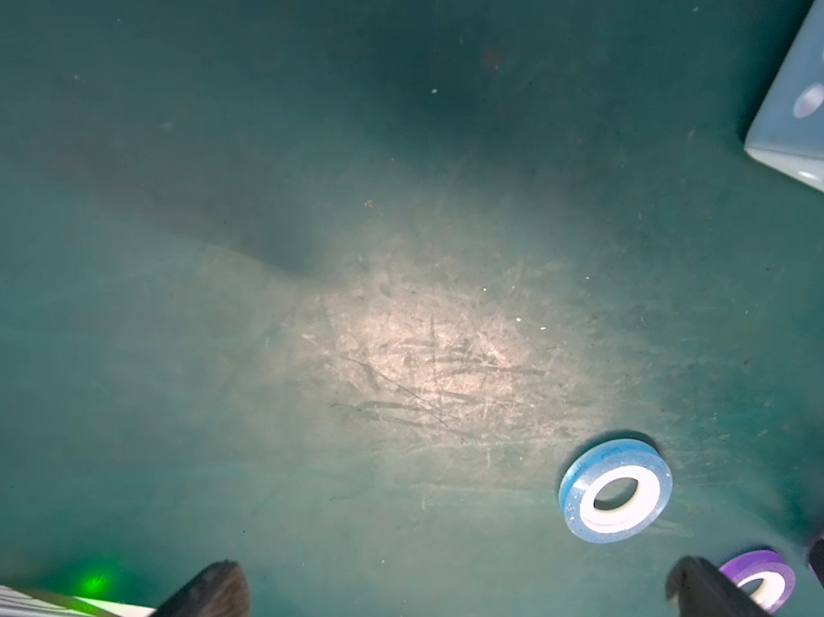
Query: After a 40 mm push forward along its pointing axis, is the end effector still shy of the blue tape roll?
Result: Yes
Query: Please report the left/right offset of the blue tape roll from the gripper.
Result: Right 72 mm
